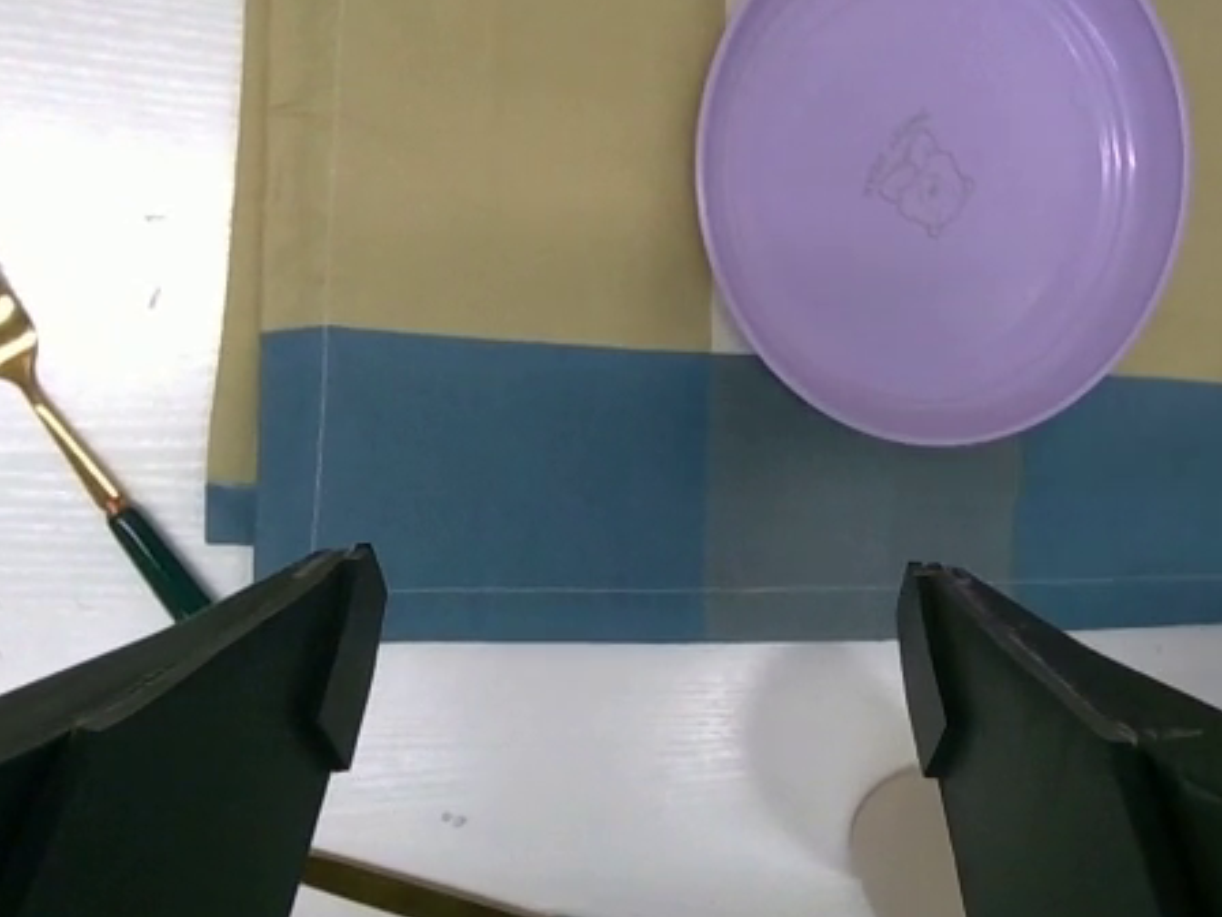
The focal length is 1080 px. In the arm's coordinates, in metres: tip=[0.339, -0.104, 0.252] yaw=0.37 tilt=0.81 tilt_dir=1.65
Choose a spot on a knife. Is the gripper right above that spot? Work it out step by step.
Knife: pixel (448, 910)
Where the gripper would land: (468, 436)
Error right in the image ≈ -0.011 m
Error up in the image ≈ -0.179 m
Image right, in the arm's axes = (cos(yaw), sin(yaw)) = (cos(0.37), sin(0.37)) = (0.932, 0.362)
Image up, in the arm's axes = (-sin(yaw), cos(yaw)) = (-0.362, 0.932)
Move = error right * image right + error up * image up = -0.011 * (0.932, 0.362) + (-0.179) * (-0.362, 0.932) = (0.055, -0.171) m
Goal = tip + move = (0.339, -0.104) + (0.055, -0.171) = (0.394, -0.275) m
Distance to move = sqrt(0.055^2 + (-0.171)^2) = 0.180 m
Lined up (within 0.02 m)? 0.180 >= 0.02, so no
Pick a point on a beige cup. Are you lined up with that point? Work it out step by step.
Beige cup: pixel (904, 861)
Where the gripper would land: (468, 436)
Error right in the image ≈ 0.153 m
Error up in the image ≈ -0.158 m
Image right, in the arm's axes = (cos(yaw), sin(yaw)) = (cos(0.37), sin(0.37)) = (0.932, 0.362)
Image up, in the arm's axes = (-sin(yaw), cos(yaw)) = (-0.362, 0.932)
Move = error right * image right + error up * image up = 0.153 * (0.932, 0.362) + (-0.158) * (-0.362, 0.932) = (0.200, -0.092) m
Goal = tip + move = (0.339, -0.104) + (0.200, -0.092) = (0.539, -0.196) m
Distance to move = sqrt(0.200^2 + (-0.092)^2) = 0.220 m
Lined up (within 0.02 m)? 0.220 >= 0.02, so no
